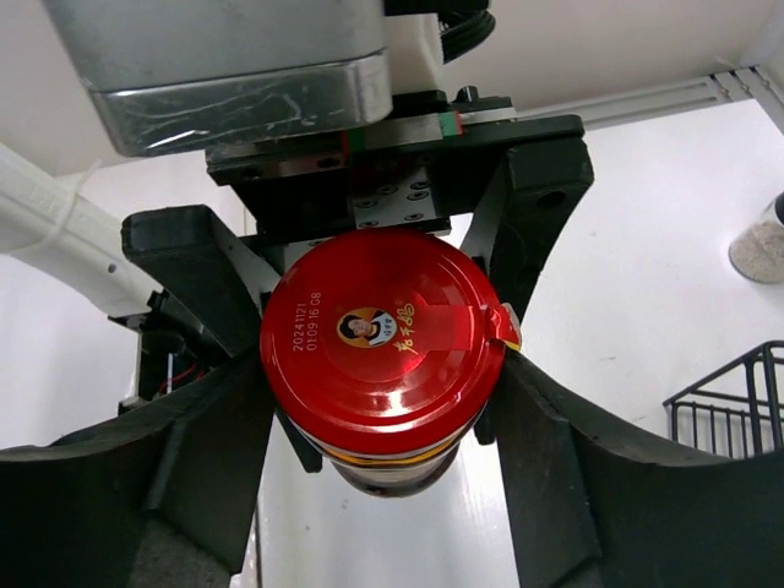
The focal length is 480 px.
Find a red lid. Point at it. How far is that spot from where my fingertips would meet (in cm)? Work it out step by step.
Where the fingertips would meet: pixel (383, 352), depth ≈ 14.9 cm
Red lid: pixel (385, 324), depth ≈ 12.8 cm
Forward = object depth − fingertip depth = 12.8 − 14.9 = -2.1 cm
Right of the fingertips ≈ 0.1 cm
Down from the fingertips ≈ -1.0 cm
Straight-line distance = √(forward² + right² + down²) = √((-2.1)² + 0.1² + (-1.0)²) = 2.3 cm
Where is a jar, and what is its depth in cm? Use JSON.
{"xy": [757, 248], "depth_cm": 48.9}
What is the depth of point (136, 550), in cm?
7.2
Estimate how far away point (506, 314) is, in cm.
13.1
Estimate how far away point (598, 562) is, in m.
0.069
